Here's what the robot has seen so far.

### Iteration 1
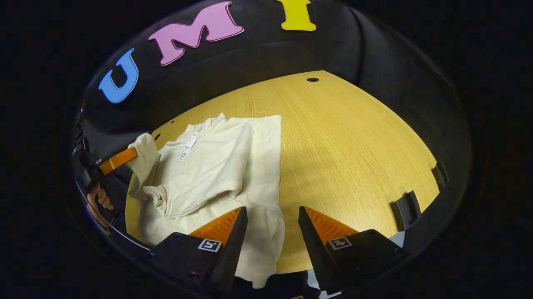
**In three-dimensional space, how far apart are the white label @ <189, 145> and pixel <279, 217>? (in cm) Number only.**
36.2

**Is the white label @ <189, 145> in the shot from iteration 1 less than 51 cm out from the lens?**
Yes.

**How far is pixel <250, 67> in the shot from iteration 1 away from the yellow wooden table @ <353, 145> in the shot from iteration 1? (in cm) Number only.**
55.3


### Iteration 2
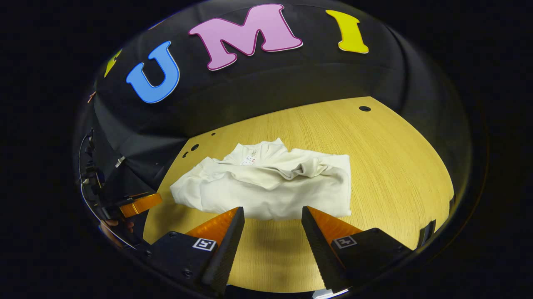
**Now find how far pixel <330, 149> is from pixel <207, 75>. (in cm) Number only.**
53.2

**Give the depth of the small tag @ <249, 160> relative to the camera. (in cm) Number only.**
40.9

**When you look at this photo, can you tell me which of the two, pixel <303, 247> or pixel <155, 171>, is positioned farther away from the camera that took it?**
pixel <155, 171>

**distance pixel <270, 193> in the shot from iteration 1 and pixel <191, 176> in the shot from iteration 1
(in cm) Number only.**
21.6

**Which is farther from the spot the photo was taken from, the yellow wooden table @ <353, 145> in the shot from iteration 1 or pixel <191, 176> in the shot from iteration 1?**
pixel <191, 176> in the shot from iteration 1

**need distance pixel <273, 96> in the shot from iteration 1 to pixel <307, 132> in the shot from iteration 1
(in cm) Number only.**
24.7

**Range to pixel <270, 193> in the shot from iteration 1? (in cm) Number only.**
20.9

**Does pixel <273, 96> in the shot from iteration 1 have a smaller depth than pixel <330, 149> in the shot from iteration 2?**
No.

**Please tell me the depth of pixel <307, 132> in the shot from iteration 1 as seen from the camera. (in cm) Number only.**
29.6

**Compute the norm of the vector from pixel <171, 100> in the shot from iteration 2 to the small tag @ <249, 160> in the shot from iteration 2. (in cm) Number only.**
49.7

